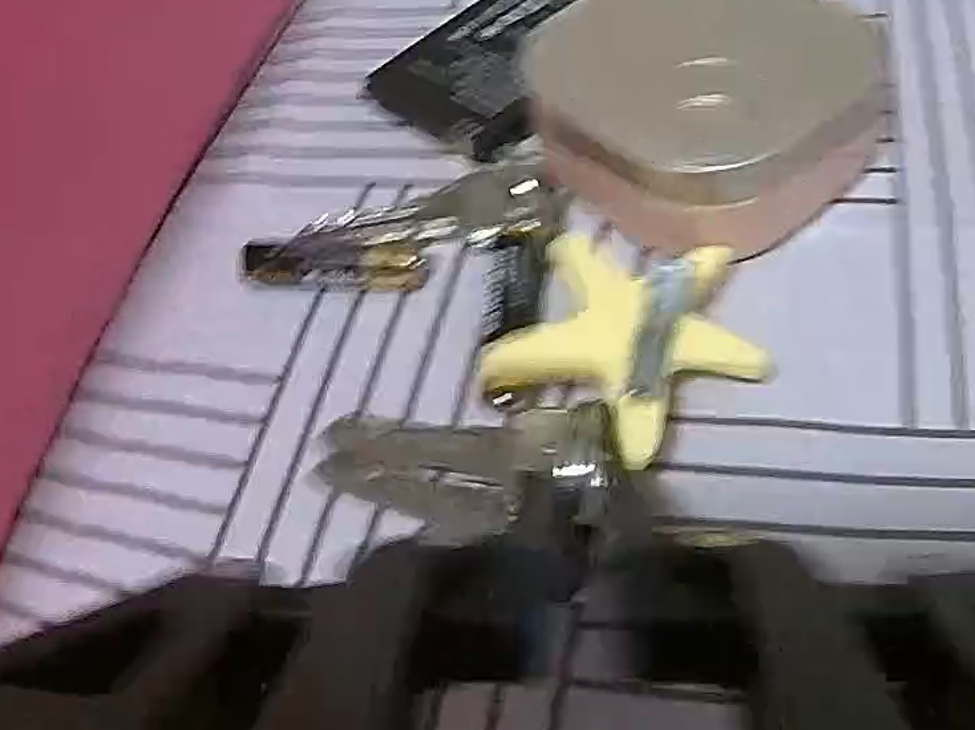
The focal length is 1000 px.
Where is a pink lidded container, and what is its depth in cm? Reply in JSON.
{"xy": [707, 94], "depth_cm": 20.6}
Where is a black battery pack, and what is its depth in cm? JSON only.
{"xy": [462, 59], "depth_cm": 26.1}
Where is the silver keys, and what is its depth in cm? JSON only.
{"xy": [444, 471], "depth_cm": 17.4}
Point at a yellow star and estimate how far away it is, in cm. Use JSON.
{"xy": [617, 347], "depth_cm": 18.6}
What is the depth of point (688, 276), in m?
0.20
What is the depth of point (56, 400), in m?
0.20
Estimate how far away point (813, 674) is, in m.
0.07
